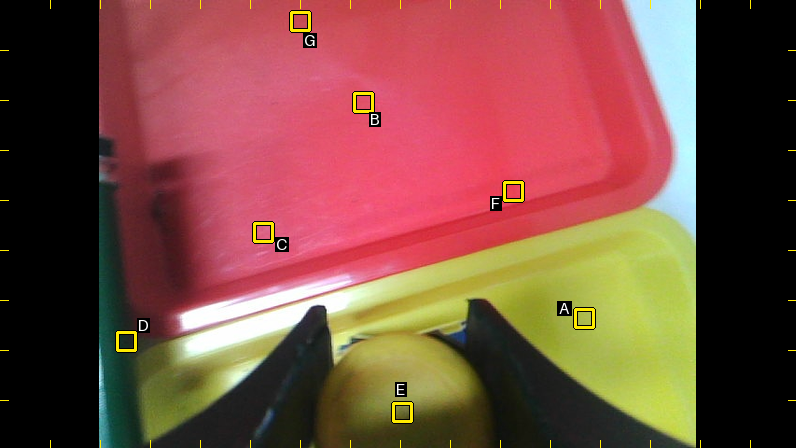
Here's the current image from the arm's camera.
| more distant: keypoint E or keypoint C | keypoint C |
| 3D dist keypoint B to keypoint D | 0.191 m |
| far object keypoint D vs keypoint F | keypoint F |
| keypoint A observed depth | 0.277 m |
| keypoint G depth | 0.314 m |
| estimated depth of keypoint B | 0.304 m |
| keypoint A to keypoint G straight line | 0.264 m |
